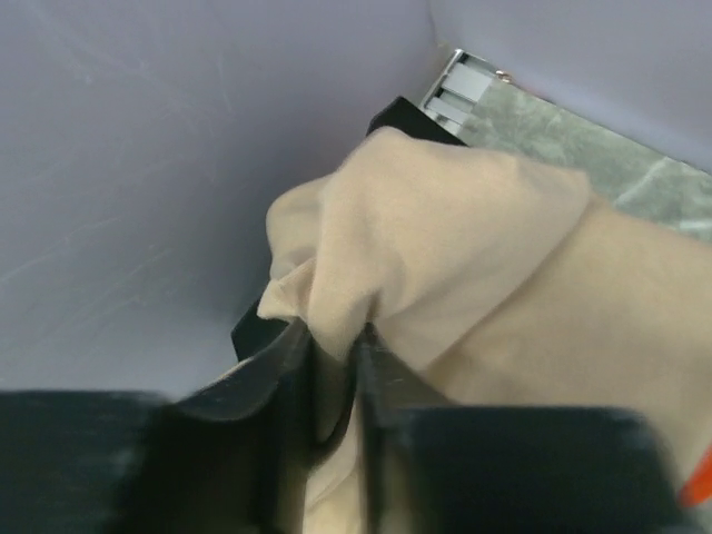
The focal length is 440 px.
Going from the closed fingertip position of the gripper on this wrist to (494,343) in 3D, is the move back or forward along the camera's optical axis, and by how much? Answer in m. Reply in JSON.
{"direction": "forward", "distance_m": 0.032}

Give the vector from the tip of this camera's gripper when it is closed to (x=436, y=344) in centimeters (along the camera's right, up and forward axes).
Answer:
(3.7, -1.1, 1.6)

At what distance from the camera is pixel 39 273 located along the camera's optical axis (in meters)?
0.177

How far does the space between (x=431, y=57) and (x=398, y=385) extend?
29.5cm

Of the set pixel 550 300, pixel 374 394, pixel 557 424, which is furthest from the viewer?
pixel 550 300

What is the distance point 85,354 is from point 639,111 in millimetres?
332

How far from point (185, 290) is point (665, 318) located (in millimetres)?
239

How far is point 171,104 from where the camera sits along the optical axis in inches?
7.15

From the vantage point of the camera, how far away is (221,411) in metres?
0.068

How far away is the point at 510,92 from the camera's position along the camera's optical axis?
0.935ft

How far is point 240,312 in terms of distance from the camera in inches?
12.35

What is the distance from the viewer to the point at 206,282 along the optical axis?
0.265 m

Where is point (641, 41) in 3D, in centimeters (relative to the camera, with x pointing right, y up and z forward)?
(13.8, 10.9, 20.7)

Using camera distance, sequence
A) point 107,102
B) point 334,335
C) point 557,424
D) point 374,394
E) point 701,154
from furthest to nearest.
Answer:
point 701,154, point 107,102, point 334,335, point 374,394, point 557,424

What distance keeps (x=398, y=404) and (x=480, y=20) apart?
0.272 metres

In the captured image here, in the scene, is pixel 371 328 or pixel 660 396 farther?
pixel 660 396

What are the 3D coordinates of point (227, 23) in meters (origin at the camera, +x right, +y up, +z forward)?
(-0.053, 0.103, 0.180)

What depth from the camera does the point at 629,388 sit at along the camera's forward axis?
0.567ft

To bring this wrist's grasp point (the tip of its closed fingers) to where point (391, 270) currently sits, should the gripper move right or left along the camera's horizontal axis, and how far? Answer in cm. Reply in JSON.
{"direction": "right", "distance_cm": 1.8}

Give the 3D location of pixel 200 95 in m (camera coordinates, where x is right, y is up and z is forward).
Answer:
(-0.067, 0.077, 0.190)

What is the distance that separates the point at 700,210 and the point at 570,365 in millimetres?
139

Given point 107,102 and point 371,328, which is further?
point 107,102

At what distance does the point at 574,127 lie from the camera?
26.7 cm

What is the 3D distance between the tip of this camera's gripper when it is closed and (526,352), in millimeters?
85

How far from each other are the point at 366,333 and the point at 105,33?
0.443ft

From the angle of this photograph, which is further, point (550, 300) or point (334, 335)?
point (550, 300)

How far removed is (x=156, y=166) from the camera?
193mm
